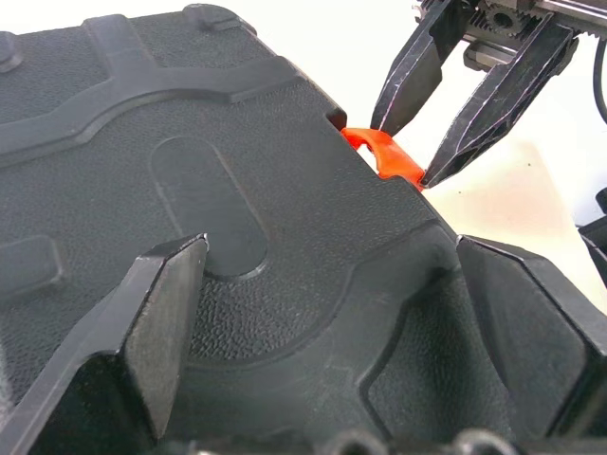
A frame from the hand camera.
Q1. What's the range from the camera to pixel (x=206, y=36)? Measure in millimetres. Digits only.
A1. 157

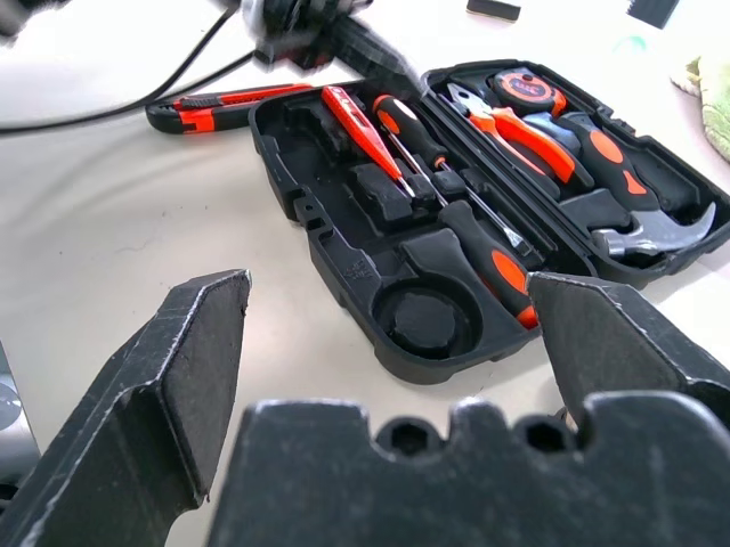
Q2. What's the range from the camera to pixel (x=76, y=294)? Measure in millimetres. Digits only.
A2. 238

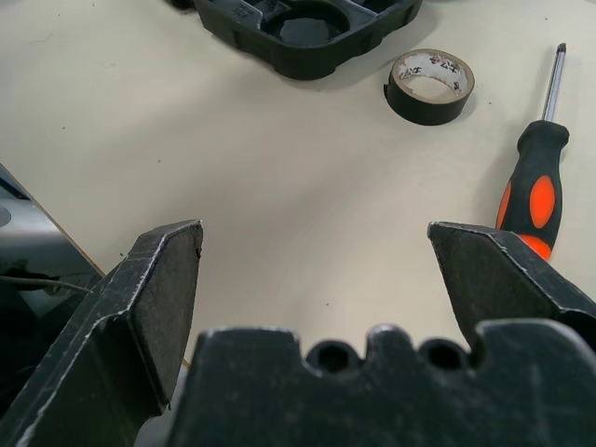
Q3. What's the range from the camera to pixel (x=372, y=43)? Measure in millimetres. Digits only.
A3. 267

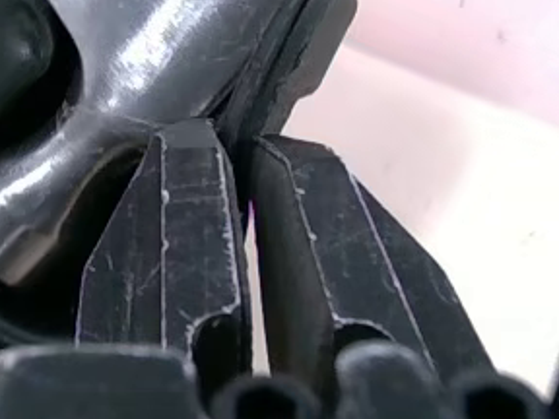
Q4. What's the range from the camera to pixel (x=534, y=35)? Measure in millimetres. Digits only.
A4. 218

